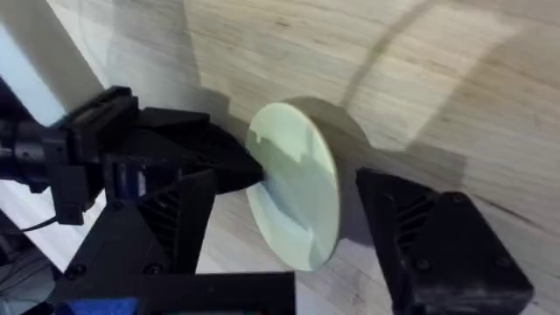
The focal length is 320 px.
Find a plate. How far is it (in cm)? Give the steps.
Location: (296, 185)
Edges: (285, 103), (300, 269)
Size in pixels = sqrt((300 - 285)^2 + (269 - 103)^2) = 167 px
True size ≈ 11.4 cm
Distance from the camera = focal length * true size / size in pixels = 320 * 11.4 / 167 = 21.8 cm
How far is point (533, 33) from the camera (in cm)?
15.2
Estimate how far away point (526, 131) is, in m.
0.16
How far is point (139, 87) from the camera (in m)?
0.32
